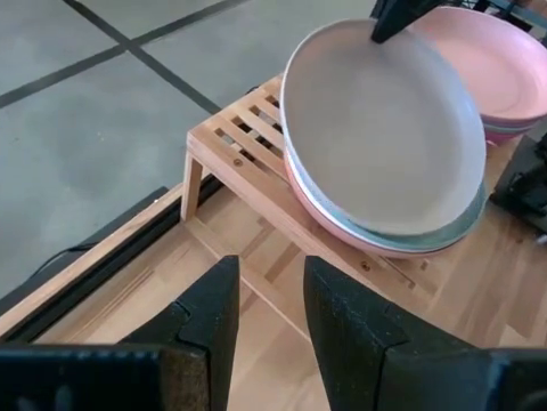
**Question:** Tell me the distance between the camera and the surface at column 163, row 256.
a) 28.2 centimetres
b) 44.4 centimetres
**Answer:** b

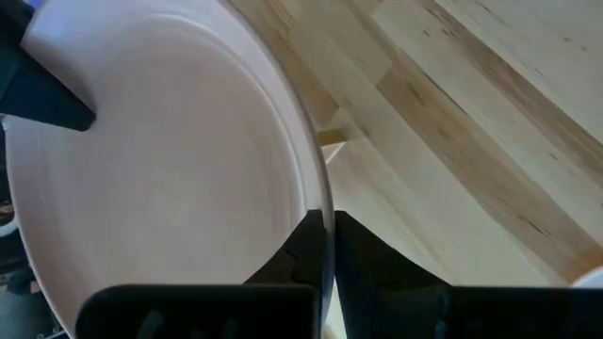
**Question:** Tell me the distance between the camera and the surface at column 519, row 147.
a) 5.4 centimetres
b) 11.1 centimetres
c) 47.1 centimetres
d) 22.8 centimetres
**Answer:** d

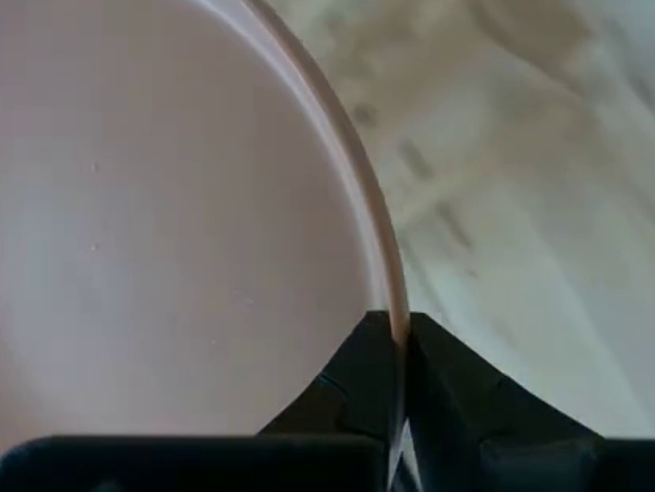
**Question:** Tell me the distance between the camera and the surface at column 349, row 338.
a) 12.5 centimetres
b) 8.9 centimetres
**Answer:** b

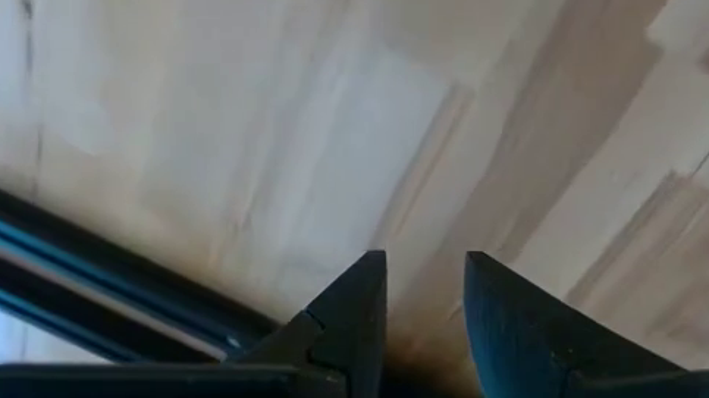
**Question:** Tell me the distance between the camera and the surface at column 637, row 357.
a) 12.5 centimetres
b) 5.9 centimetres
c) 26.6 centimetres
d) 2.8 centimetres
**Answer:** b

